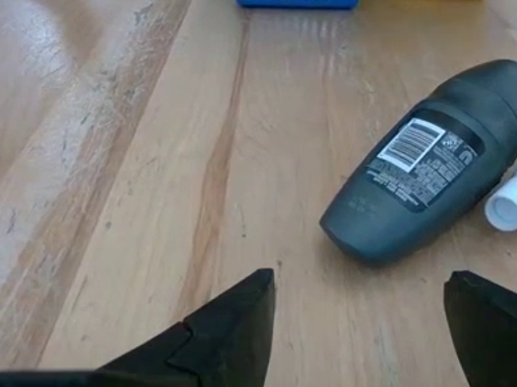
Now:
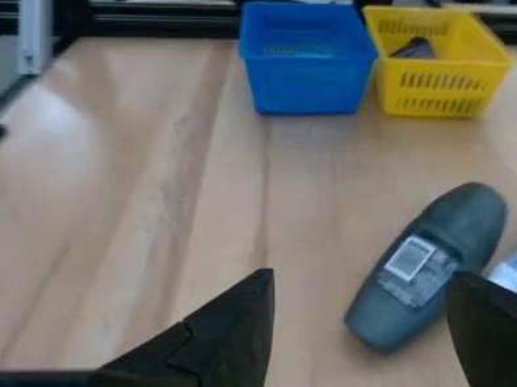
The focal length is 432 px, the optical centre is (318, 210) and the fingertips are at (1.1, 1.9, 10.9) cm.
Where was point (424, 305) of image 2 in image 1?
[429, 202]
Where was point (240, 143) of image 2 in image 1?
[212, 36]
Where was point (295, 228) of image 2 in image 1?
[270, 125]
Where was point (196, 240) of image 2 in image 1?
[143, 134]
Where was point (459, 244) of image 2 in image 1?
[480, 128]
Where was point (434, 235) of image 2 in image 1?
[447, 116]
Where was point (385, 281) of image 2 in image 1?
[377, 172]
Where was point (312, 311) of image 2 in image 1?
[284, 215]
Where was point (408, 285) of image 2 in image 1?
[409, 176]
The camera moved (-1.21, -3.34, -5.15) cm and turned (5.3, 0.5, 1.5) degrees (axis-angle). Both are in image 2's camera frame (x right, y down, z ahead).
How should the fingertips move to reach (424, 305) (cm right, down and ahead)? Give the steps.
In image 1: (429, 202)
Lens distortion: small
With the camera's turn undone = (429, 202) rotated by (-5.3, -0.5, -1.5) degrees = (426, 239)
Shift in y = 239 − 305 = -66 px
Pixels from centre = 239 − 210 = 29 px
Depth = (focal length × move down − pixels from centre × move ahead) / shift = (432 × (-3.34) − 29 × (-5.15)) / (-66) = (-1442.88 − (-149.35)) / (-66) = -1293.53 / (-66) = 19.6 cm
Right of the camera = (x − centre x) × depth / focal length = (424 − 318) × 19.6 / 432 = 4.8 cm
Down from the camera = (y − centre y) × depth / focal length = (305 − 210) × 19.6 / 432 = 4.3 cm
Offset = (right, down, depth) − fingertips = (4.8, 4.3, 19.6) − (1.1, 1.9, 10.9) = (3.7, 2.4, 8.7) cm
Between the fingers? no
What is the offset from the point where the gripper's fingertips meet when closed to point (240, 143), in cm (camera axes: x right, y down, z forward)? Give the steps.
In image 1: (212, 36)
Lens distortion: small
With the camera's turn undone = (212, 36) rotated by (-5.3, -0.5, -1.5) degrees = (208, 83)
Shift in y = 83 − 143 = -60 px
Pixels from centre = 83 − 210 = -127 px
Depth = (focal length × move down − pixels from centre × move ahead) / shift = (432 × (-3.34) − (-127) × (-5.15)) / (-60) = (-1442.88 − 654.05) / (-60) = -2096.93 / (-60) = 34.9 cm
Right of the camera = (x − centre x) × depth / focal length = (240 − 318) × 34.9 / 432 = -6.3 cm
Down from the camera = (y − centre y) × depth / focal length = (143 − 210) × 34.9 / 432 = -5.4 cm
Offset = (right, down, depth) − fingertips = (-6.3, -5.4, 34.9) − (1.1, 1.9, 10.9) = (-7.4, -7.3, 24.0) cm
Between the fingers? no
